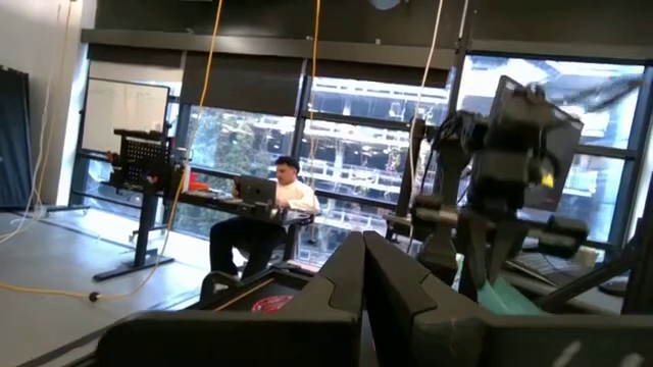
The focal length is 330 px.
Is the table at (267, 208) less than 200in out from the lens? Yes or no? Yes.
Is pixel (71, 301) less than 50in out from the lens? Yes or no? No.
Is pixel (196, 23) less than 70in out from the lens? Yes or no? No.
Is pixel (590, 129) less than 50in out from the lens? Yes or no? No.
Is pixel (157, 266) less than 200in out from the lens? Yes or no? Yes.
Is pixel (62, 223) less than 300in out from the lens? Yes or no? Yes.
